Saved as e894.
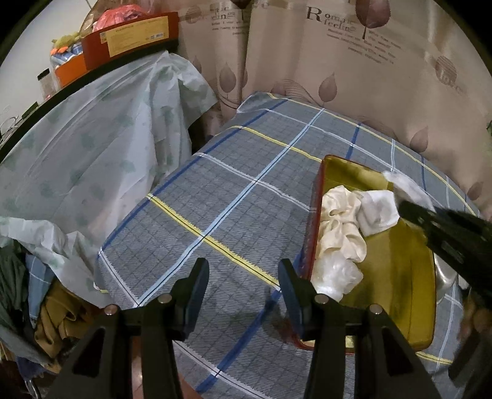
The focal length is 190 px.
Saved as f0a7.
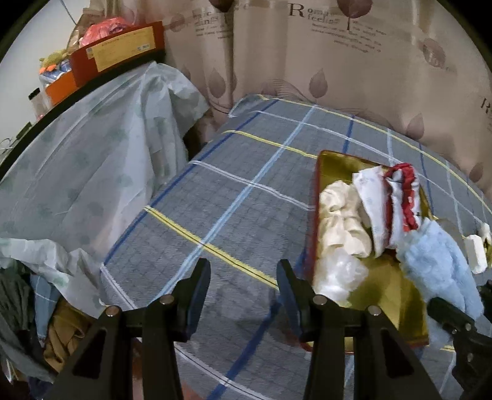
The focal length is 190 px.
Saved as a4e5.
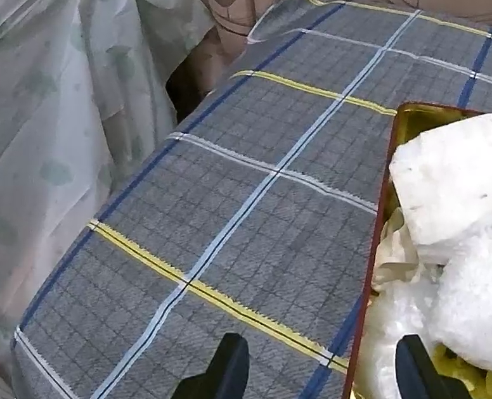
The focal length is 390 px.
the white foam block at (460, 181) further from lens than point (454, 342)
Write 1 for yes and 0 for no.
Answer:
1
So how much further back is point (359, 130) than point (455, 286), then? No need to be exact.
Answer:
7 in behind.
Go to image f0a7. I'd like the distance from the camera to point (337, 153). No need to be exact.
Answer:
9 in, roughly.
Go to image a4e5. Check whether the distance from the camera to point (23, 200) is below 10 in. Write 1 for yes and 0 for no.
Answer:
0
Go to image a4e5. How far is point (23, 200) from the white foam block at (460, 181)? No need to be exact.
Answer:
Around 27 in, point to point.
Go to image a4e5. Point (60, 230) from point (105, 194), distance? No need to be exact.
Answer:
Roughly 4 in in a straight line.
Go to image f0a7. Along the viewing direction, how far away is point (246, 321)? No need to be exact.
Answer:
Depth: 6 in.
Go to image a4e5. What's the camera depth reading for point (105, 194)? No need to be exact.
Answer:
Point (105, 194) sits about 27 in away.
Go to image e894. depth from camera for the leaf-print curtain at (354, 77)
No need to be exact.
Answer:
I'd say 12 in.
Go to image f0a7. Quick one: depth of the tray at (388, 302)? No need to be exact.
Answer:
6 in or so.
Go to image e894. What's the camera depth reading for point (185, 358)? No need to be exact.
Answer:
5 in from the camera.
